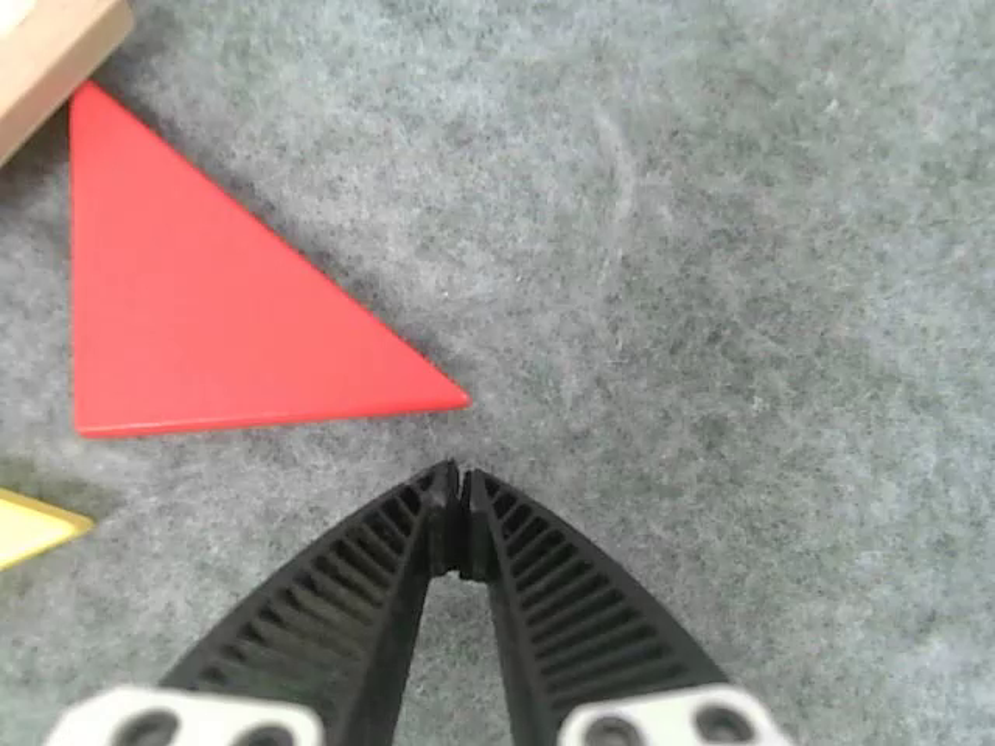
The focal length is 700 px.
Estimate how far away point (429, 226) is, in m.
0.142
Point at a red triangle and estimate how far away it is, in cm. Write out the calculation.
Location: (185, 294)
Edge pixels: (114, 438), (280, 238)
Span in the image = sqrt((280 - 114)^2 + (438 - 238)^2) = 260 px
Actual span: about 4.5 cm
Depth = focal length * actual span / span in the image = 700 * 4.5 / 260 = 12.1 cm
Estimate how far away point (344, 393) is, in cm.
12.6
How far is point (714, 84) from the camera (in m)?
0.152
